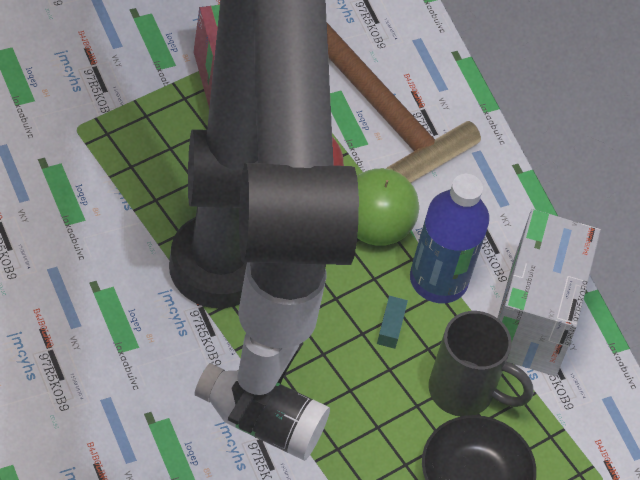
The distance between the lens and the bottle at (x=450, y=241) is 2.32 m.
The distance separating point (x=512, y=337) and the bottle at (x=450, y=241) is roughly 0.12 m.
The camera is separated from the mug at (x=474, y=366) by 2.26 m.
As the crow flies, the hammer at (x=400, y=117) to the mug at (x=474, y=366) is 0.35 m.
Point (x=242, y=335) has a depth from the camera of 2.36 m.
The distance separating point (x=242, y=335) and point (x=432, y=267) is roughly 0.20 m.
